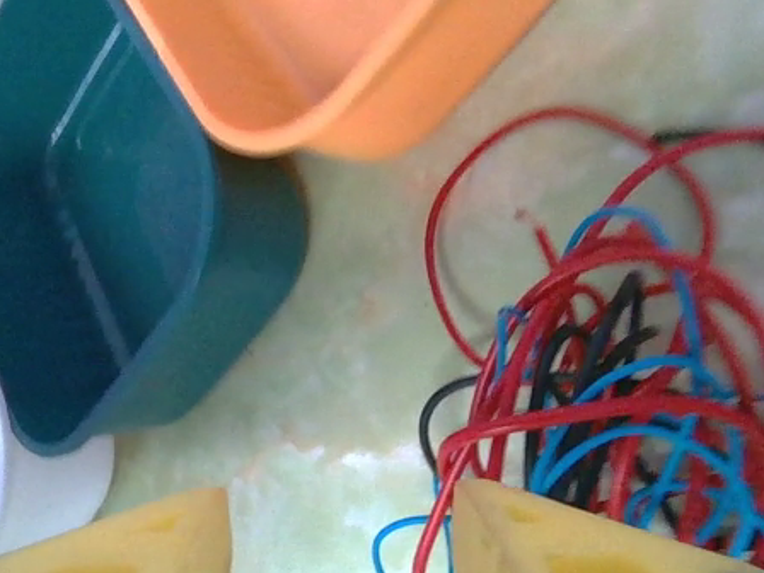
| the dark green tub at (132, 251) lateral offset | 0.107 m to the left |
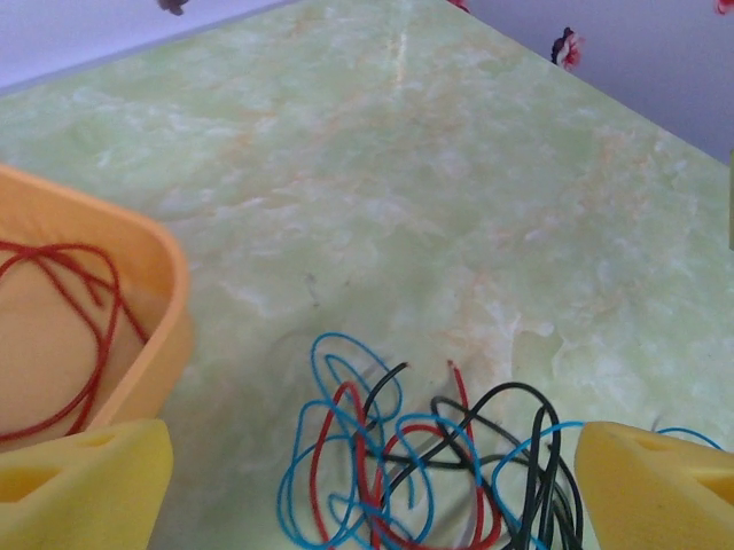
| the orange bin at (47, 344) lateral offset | 0.180 m to the left |
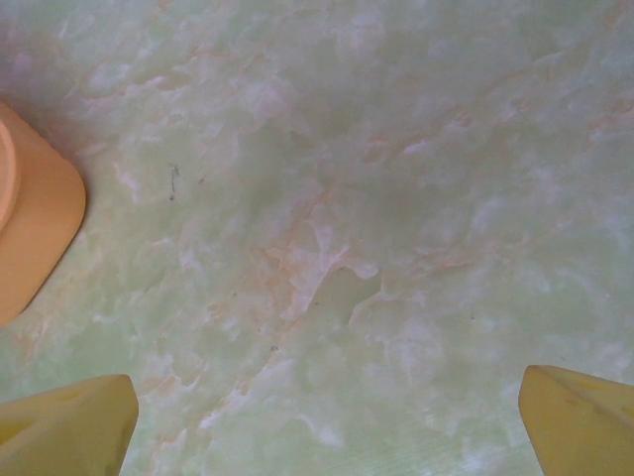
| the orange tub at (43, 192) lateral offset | 0.179 m to the left |
